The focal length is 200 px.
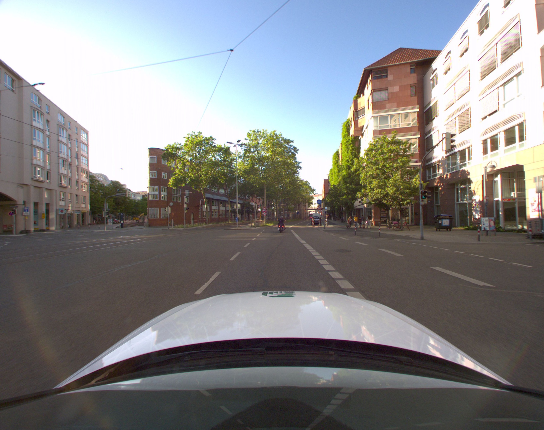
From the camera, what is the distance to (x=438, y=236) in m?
13.4

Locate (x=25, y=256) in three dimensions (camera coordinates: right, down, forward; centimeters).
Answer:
(-1059, 178, 860)

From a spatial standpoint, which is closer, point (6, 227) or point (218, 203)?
point (6, 227)

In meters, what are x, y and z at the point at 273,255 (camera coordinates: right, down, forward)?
(-0.07, 1.54, 7.61)

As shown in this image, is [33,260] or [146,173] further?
[146,173]

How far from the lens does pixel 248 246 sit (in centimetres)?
1009

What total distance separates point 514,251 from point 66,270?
601 inches

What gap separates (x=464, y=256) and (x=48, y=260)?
14.5 metres

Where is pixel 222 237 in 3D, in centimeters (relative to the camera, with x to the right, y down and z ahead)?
(-389, 171, 1493)

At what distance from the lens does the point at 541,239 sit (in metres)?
10.5

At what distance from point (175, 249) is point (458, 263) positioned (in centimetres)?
1072

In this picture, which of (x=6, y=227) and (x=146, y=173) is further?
(x=146, y=173)

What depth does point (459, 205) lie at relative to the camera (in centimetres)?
2237

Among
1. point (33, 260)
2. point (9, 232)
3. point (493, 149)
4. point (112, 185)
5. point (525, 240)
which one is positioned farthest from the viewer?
point (112, 185)

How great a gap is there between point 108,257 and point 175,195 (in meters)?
47.3

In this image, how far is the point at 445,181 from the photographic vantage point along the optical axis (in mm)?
23040

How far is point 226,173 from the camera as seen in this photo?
3771 centimetres

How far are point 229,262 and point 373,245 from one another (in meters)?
7.06

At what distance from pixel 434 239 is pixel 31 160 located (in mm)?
47703

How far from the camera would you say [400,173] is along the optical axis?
20775mm

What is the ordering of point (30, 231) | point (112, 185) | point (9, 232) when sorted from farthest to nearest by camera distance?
point (112, 185) → point (9, 232) → point (30, 231)

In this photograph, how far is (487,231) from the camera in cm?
1406

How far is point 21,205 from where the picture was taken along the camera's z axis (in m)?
27.1
